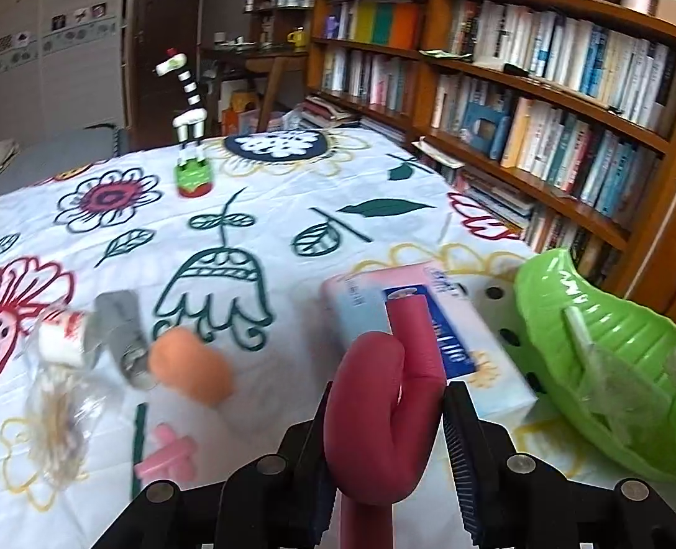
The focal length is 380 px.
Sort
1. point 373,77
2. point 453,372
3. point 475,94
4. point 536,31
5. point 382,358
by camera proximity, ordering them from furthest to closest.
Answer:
1. point 373,77
2. point 475,94
3. point 536,31
4. point 453,372
5. point 382,358

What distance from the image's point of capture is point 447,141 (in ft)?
3.571

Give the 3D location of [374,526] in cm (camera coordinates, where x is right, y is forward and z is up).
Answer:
(0.8, 8.7, -6.7)

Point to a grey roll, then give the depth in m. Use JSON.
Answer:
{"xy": [118, 337], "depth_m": 0.228}

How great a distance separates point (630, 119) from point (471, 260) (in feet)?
2.279

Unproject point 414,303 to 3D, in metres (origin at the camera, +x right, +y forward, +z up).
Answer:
(0.027, 0.137, -0.011)

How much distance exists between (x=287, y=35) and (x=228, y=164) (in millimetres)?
2010

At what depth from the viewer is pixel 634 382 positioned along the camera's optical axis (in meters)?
0.230

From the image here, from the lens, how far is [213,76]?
8.463ft

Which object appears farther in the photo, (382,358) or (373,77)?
(373,77)

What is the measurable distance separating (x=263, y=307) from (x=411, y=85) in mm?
1216

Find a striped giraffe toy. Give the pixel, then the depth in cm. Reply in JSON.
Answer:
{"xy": [189, 129], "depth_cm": 38.2}

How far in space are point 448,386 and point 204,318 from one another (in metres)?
0.213

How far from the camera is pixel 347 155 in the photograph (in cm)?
53.3

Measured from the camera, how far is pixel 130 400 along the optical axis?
0.216 meters

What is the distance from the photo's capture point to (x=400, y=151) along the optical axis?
1.877ft

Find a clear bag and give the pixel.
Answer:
(62, 427)

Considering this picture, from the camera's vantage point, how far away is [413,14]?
3.713 feet

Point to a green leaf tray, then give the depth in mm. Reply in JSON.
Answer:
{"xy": [615, 402], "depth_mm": 218}

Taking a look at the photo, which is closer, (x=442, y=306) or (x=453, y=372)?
(x=453, y=372)

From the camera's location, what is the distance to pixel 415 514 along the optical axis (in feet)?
0.571

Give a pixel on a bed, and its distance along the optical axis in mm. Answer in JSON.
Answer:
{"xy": [286, 204], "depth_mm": 411}
